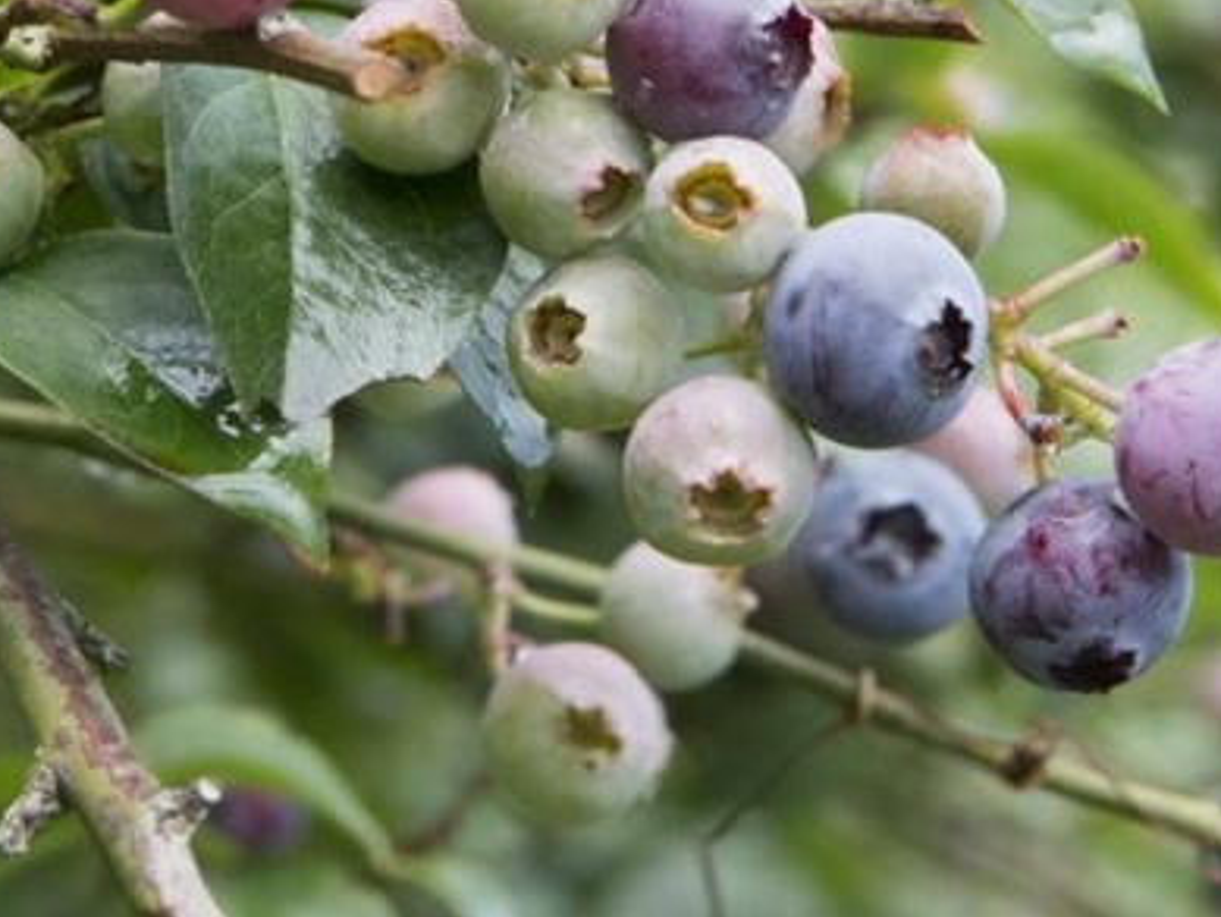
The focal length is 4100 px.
For my lab report, what is the width of the blueberry @ [874, 331]? [metres]
0.014 m.
Camera-to-blueberry cluster @ [717, 252] range?
A. 0.249 m B. 0.482 m
A. 0.249 m
